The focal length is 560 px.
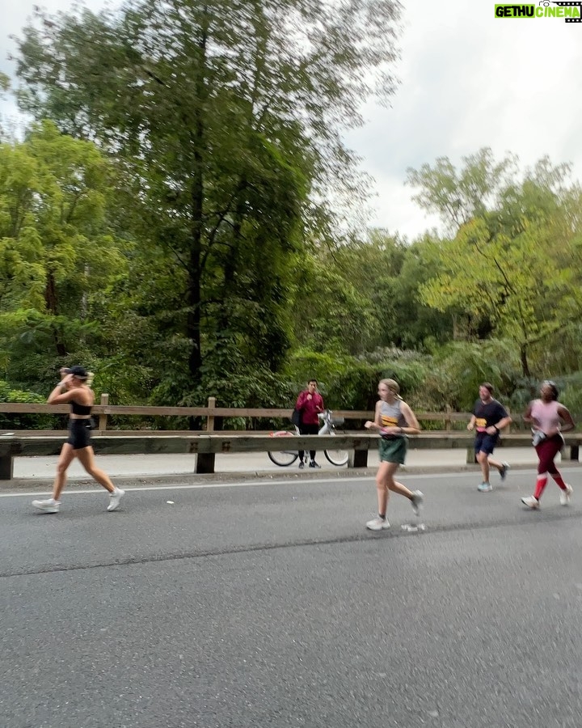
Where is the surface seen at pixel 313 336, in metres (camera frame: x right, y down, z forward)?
(0.98, -1.20, 24.67)

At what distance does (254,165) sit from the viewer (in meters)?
14.5

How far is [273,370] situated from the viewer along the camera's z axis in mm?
17703

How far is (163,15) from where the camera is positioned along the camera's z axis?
48.0 feet

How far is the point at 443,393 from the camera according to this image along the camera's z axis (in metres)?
22.2

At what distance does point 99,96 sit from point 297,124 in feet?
18.2

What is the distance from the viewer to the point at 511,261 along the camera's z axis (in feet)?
74.1

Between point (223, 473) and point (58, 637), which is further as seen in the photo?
point (223, 473)

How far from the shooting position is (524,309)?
2255 cm

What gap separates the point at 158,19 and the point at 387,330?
23276 millimetres

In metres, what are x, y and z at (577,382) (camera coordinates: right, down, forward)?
(11.23, 0.71, 21.83)

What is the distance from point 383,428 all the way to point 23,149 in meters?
16.1

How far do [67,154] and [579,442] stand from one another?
18082 millimetres

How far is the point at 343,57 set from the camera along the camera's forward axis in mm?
16719

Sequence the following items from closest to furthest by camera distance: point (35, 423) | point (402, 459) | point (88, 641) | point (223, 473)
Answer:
point (88, 641) < point (402, 459) < point (223, 473) < point (35, 423)

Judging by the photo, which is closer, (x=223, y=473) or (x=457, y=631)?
(x=457, y=631)

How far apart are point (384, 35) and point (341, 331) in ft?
41.8

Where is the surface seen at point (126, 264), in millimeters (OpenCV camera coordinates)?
(-5200, -3156, 17609)

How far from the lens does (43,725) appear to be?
2.66m

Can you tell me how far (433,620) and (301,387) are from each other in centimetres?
1473

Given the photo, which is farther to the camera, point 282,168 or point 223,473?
point 282,168

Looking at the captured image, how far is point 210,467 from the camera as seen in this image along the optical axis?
10031 millimetres

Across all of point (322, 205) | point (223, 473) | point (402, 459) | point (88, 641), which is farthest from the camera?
point (322, 205)
